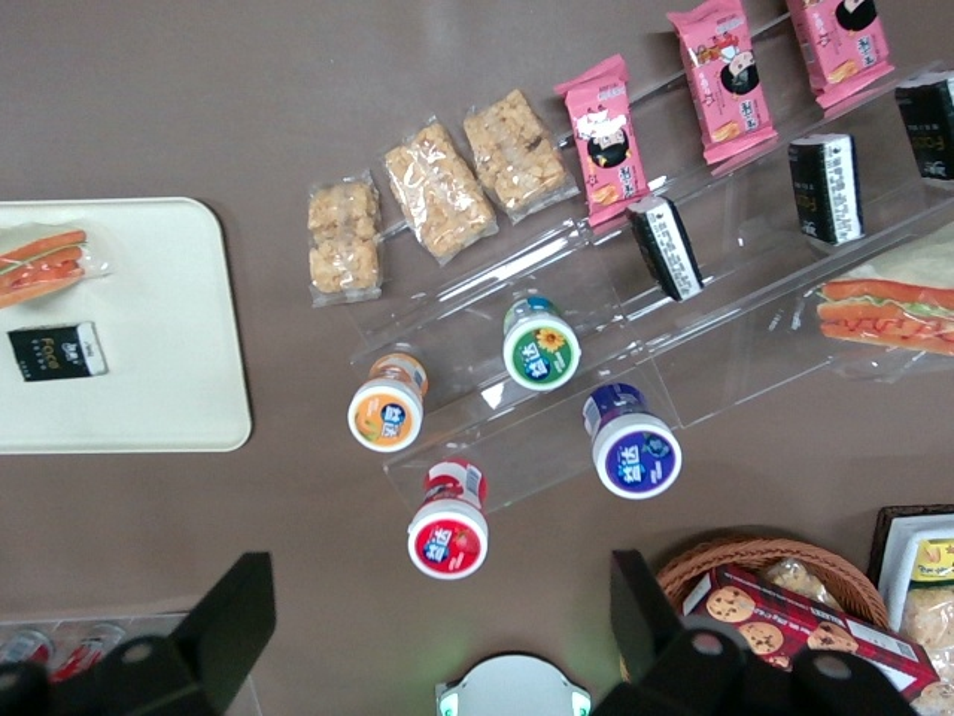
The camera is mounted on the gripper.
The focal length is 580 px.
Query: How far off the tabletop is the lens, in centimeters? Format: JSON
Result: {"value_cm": 56.3}
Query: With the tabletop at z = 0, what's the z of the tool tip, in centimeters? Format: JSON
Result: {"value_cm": 43.1}
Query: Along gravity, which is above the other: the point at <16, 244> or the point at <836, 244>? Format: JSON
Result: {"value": "point at <836, 244>"}
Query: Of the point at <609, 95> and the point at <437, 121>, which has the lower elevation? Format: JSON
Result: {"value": "point at <437, 121>"}
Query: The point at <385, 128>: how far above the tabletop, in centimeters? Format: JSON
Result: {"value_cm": 0.0}
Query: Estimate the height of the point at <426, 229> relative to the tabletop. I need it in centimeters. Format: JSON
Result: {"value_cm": 3.8}
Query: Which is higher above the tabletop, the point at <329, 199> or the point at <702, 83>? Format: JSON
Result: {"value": "point at <702, 83>"}
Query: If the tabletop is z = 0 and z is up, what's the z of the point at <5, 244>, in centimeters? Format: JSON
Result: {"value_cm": 5.6}
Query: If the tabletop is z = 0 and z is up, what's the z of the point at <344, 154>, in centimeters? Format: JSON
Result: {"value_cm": 0.0}
